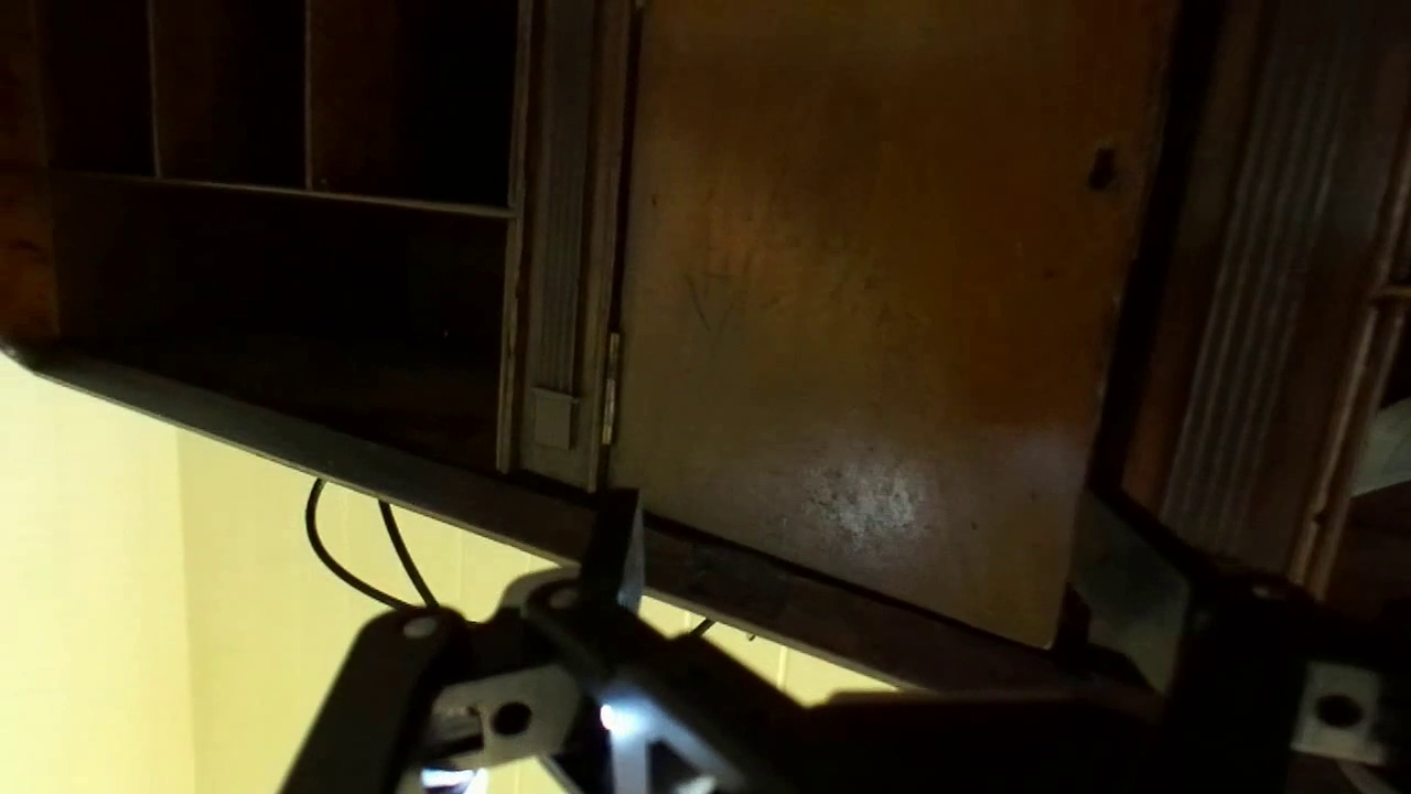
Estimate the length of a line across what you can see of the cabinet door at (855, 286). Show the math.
Physical size ≈ 14.2 cm
Endpoints: (627, 253), (1113, 325)
Apparent size = √((1113 − 627)² + (325 − 253)²) = 491 px
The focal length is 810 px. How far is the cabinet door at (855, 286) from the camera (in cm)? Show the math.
Distance = focal length × physical size ÷ apparent size = 810 × 14.2 ÷ 491 = 23.4 cm
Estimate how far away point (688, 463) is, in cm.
25.7
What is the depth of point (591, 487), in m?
0.278
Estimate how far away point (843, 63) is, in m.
0.213
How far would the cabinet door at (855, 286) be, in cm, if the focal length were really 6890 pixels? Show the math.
Distance = focal length × physical size ÷ apparent size = 6890 × 14.2 ÷ 491 = 199.3 cm
